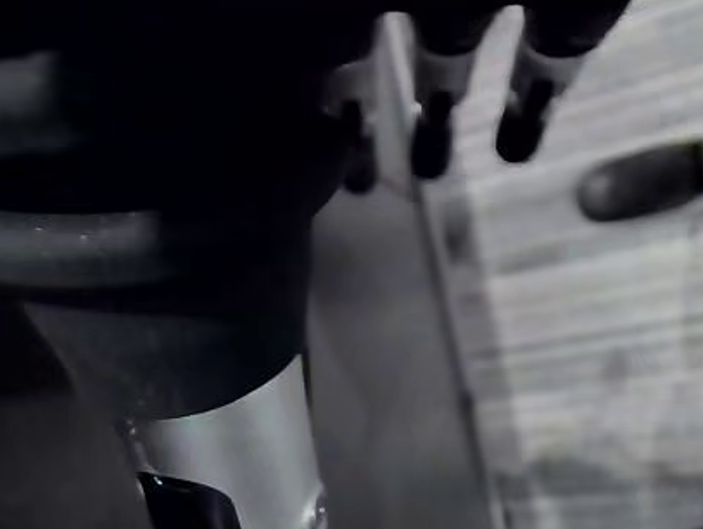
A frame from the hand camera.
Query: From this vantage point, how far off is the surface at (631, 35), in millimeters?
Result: approximately 491 mm
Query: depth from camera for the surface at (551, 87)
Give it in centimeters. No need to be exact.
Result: approximately 13 cm
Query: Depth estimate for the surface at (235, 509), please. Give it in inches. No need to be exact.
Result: approximately 3 in
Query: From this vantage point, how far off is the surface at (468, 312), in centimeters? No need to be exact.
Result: approximately 56 cm
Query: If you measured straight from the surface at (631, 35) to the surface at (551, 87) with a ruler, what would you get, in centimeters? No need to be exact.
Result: approximately 46 cm
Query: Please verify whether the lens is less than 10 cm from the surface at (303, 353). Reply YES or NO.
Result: YES
